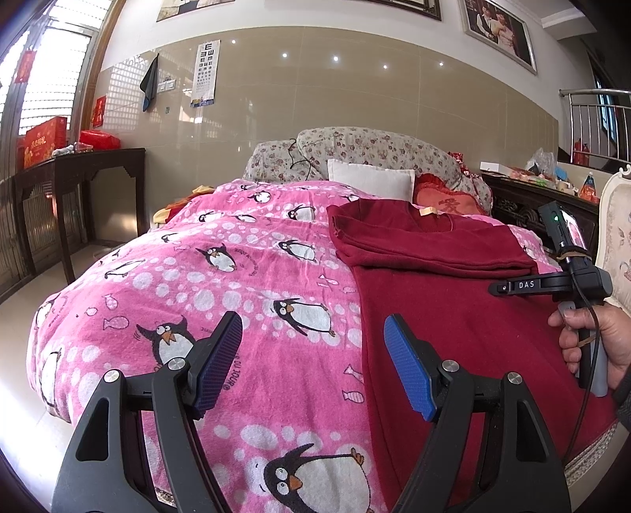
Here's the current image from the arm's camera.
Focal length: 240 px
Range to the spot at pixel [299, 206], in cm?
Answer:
45.0 cm.
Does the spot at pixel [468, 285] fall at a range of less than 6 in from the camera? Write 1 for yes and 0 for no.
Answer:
0
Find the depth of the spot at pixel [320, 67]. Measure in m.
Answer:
1.197 m.
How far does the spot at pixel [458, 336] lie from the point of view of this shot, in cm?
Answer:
18.0 cm.
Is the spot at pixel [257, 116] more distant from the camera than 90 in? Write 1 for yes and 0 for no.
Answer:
0
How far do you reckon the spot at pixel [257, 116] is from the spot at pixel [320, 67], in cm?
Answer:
52.3 cm.
